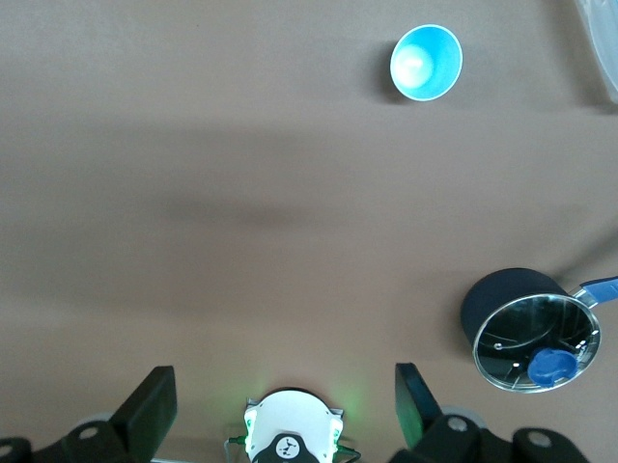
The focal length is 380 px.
Relative to the end effector, the light-blue cup at pixel (428, 57) falls on the right.
The depth of the light-blue cup at pixel (428, 57) is 45.5 centimeters.
In image space, the end effector points at the light-blue cup at pixel (428, 57) after moving up.
